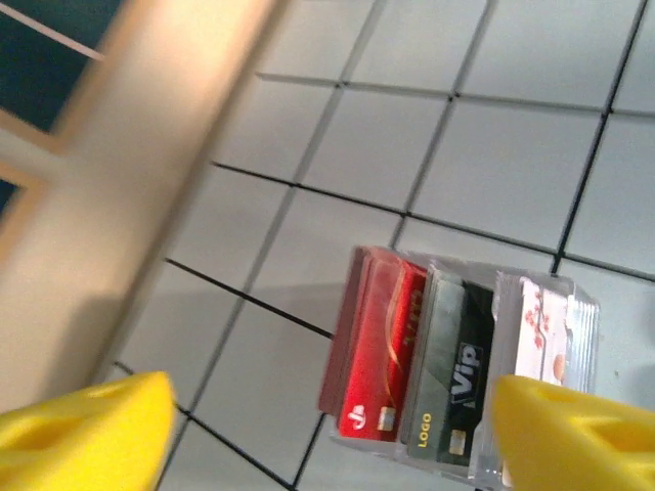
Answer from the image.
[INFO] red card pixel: x=375, y=357
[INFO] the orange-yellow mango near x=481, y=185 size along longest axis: Not in the image.
